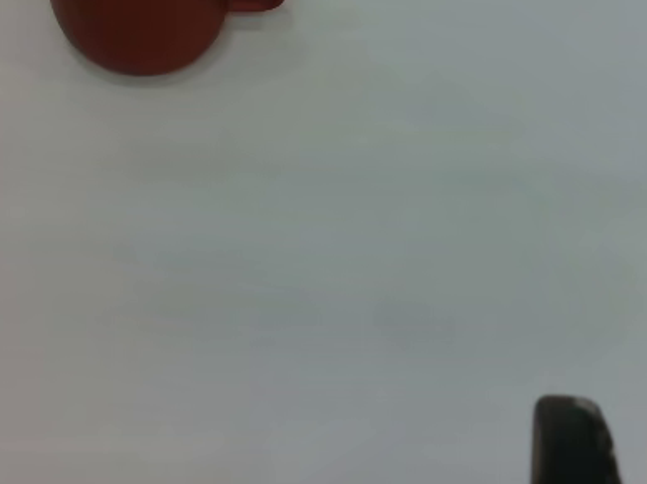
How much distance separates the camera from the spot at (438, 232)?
50.9 centimetres
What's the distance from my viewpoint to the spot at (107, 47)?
52.9 centimetres
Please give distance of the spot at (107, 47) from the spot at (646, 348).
30.9 centimetres
